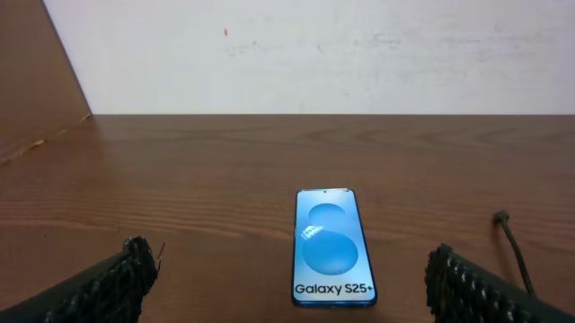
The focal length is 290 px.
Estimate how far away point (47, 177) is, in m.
0.455
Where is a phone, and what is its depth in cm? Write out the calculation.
Location: (332, 274)
Edge pixels: (294, 247), (367, 247)
Apparent span = 367 - 294 = 73 px
True span ~ 7.4 cm
Distance = focal length * true span / apparent span = 290 * 7.4 / 73 = 29.4 cm
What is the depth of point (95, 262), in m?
0.304
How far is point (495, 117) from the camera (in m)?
0.558
